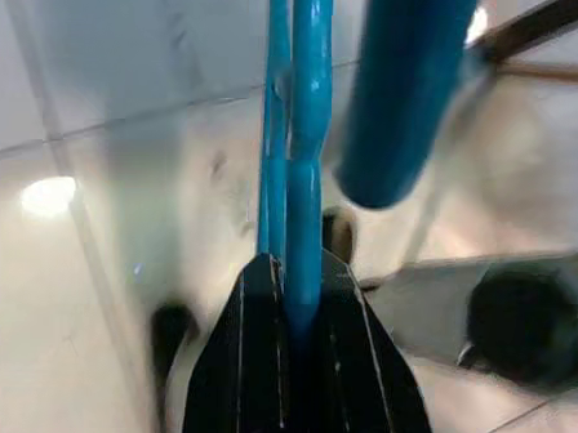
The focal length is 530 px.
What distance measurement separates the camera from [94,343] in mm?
623

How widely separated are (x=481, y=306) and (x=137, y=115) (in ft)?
1.486

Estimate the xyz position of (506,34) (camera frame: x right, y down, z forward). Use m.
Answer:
(0.320, -0.270, 0.787)

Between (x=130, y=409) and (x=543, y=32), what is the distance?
0.750 meters

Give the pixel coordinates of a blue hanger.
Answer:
(302,125)

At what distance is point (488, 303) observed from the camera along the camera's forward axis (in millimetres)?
405

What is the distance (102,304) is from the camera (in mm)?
627

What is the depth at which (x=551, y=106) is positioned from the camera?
2.977ft

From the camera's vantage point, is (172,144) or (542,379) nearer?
(542,379)

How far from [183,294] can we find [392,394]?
24.18 inches

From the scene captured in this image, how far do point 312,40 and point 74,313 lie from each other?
61.8 centimetres

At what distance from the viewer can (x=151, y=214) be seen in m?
0.648

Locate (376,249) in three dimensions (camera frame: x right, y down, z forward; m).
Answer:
(0.124, 0.047, 0.768)

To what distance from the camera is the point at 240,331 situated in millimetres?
74

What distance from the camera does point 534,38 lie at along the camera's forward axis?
2.500 feet

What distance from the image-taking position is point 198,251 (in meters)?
0.668

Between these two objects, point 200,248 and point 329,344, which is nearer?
point 329,344

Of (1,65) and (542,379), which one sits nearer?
(542,379)
